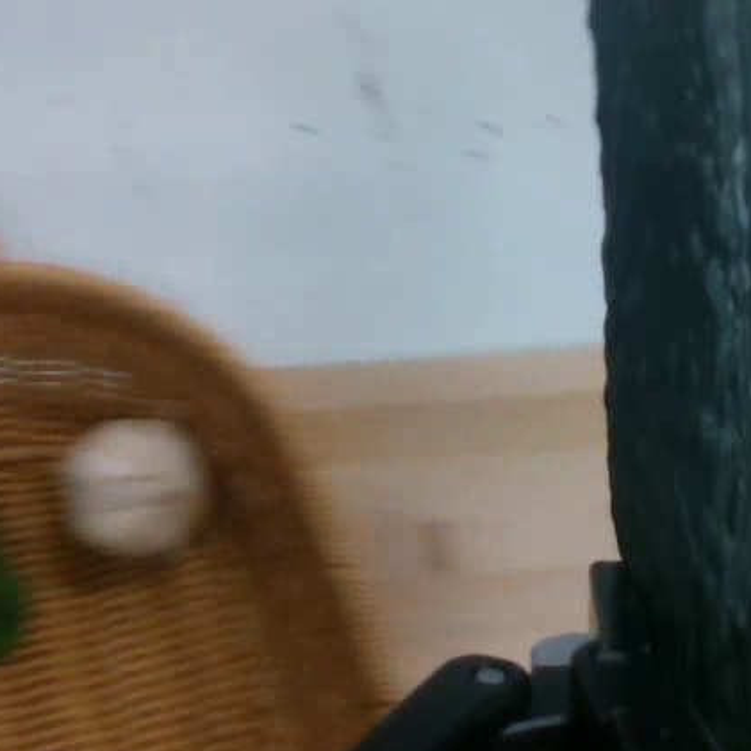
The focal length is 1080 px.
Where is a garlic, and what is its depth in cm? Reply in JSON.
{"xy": [136, 489], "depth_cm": 37.2}
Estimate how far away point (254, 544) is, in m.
0.390
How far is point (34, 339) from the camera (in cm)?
37.9
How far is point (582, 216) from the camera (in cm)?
46.5
